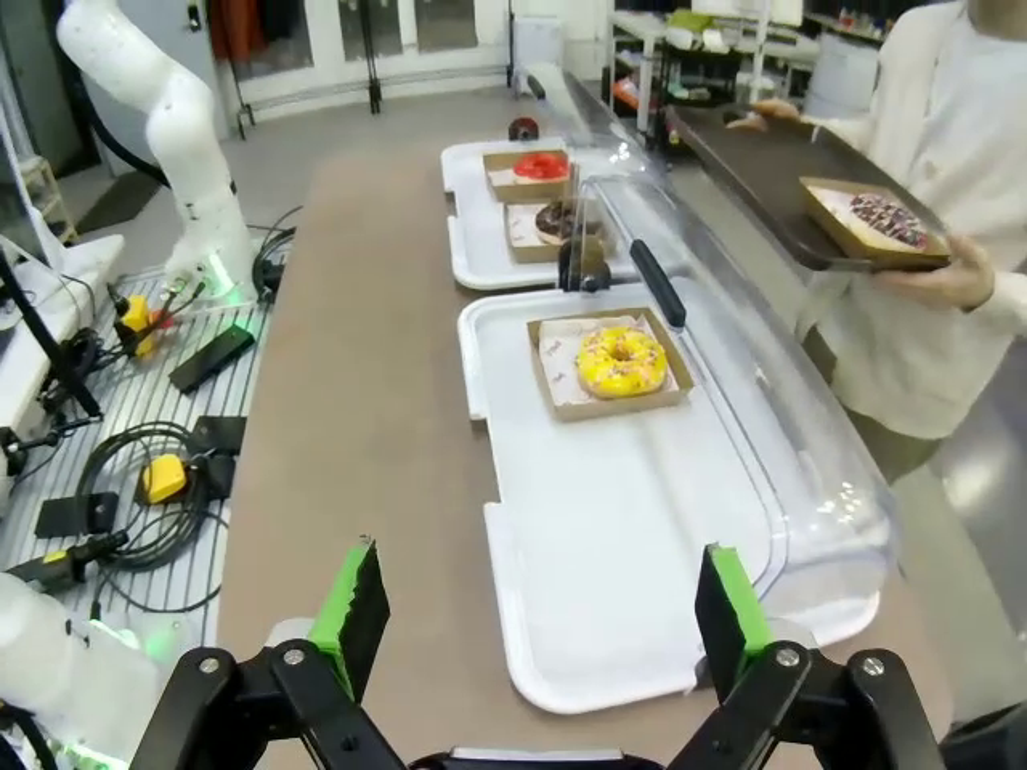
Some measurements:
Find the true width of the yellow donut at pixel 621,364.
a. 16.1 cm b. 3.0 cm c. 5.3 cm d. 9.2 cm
d.
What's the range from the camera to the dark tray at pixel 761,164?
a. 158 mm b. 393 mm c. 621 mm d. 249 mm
c.
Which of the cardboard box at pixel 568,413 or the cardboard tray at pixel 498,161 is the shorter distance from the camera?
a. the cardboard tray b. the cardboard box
b.
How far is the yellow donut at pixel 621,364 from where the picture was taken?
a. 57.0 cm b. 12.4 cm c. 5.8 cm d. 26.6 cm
a.
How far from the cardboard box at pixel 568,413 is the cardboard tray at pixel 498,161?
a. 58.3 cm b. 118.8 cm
a.
